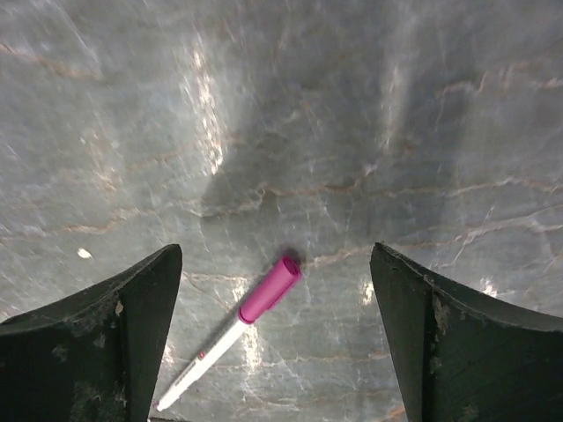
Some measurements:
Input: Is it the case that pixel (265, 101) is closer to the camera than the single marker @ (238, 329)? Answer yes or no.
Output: yes
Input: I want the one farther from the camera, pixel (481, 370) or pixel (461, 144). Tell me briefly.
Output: That would be pixel (461, 144).
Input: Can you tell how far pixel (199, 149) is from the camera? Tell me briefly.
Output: I'd say 14.9cm.
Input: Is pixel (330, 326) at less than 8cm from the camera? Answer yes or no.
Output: no
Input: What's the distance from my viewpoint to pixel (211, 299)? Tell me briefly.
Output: It's 19.0cm away.
